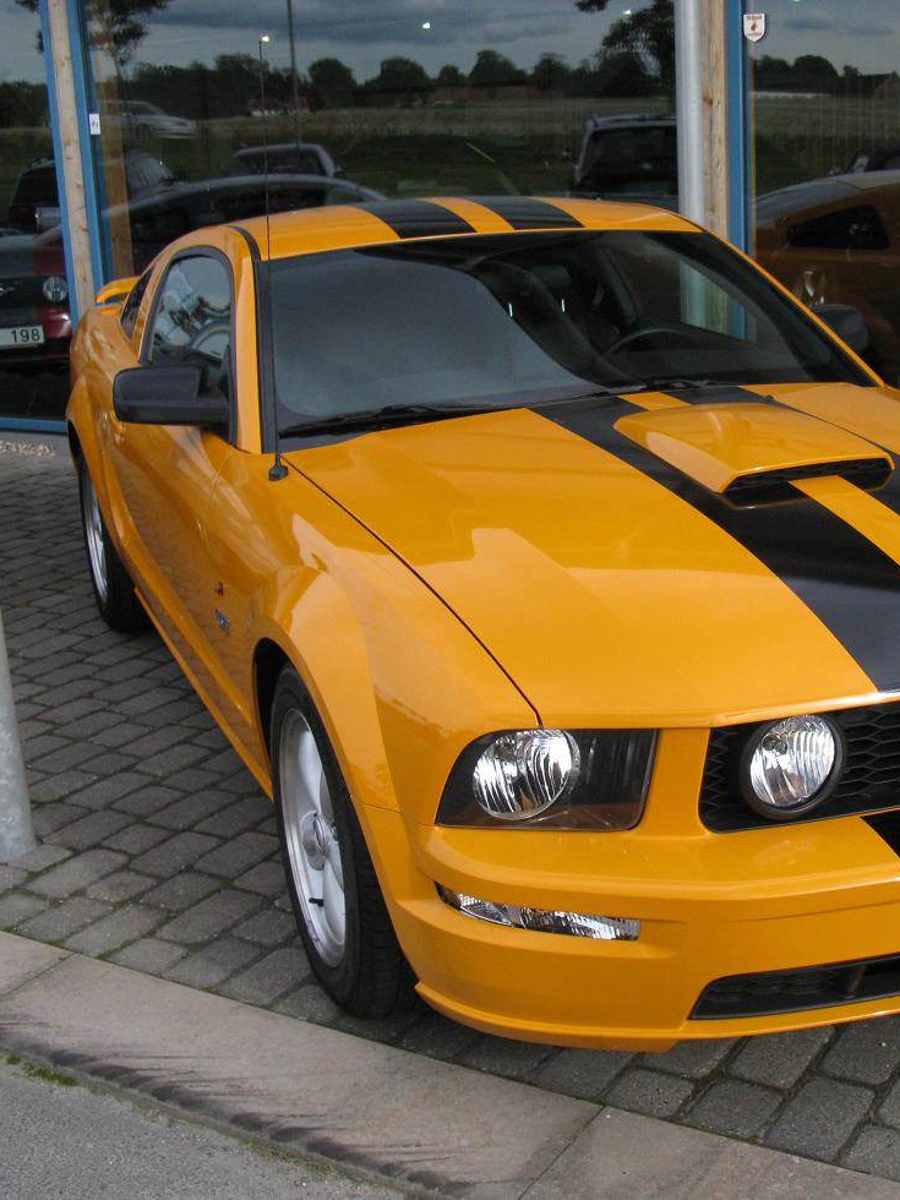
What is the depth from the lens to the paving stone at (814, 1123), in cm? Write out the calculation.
Edges: (767, 1127), (844, 1152)
Physical span parallel to the image plane ≈ 14.7 cm
Apparent span = √((844 − 767)² + (1152 − 1127)²) = 81 px
Focal length ≈ 1580 px
Distance = focal length × physical span ÷ apparent span = 1580 × 14.7 ÷ 81 = 286.7 cm
